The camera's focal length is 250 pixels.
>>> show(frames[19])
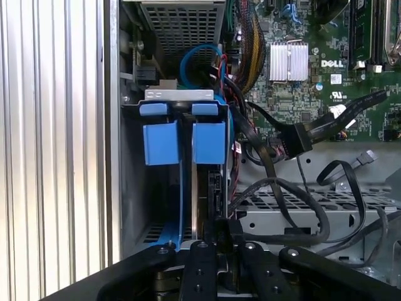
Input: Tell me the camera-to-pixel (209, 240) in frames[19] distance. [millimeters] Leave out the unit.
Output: 121
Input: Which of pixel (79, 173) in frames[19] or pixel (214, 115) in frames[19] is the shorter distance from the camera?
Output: pixel (214, 115) in frames[19]
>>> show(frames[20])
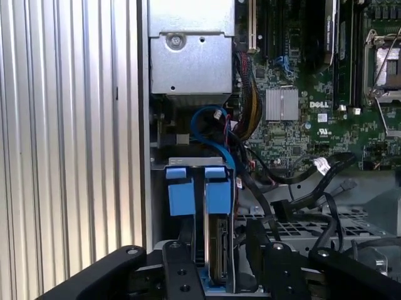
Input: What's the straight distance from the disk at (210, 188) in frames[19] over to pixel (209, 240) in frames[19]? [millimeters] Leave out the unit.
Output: 49
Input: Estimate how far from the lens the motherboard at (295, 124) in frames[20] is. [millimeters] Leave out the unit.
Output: 338
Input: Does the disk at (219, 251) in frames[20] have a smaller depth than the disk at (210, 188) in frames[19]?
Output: No
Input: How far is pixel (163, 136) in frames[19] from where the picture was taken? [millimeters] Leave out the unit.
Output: 160
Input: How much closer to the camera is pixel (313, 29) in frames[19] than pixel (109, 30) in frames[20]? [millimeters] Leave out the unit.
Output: 63
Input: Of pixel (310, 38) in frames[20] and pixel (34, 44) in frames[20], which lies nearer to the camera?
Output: pixel (310, 38) in frames[20]
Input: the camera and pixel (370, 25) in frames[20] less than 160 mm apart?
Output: No
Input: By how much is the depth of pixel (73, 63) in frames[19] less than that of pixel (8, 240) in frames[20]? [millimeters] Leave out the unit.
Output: 53
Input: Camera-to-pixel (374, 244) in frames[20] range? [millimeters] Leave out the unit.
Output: 235
